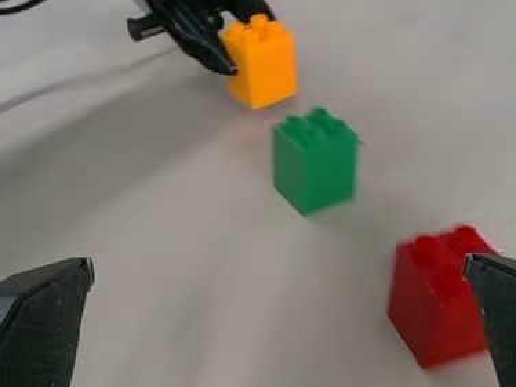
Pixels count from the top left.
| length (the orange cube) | 5.5 centimetres |
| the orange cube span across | 3.8 centimetres |
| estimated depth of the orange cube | 33.4 centimetres |
